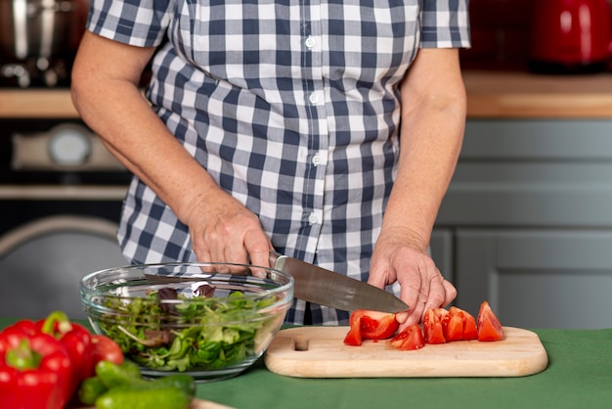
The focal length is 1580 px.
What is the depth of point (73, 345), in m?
1.799
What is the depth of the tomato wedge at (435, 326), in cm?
203.0
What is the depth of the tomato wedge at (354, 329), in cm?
201.7
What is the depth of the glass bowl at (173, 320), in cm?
189.6
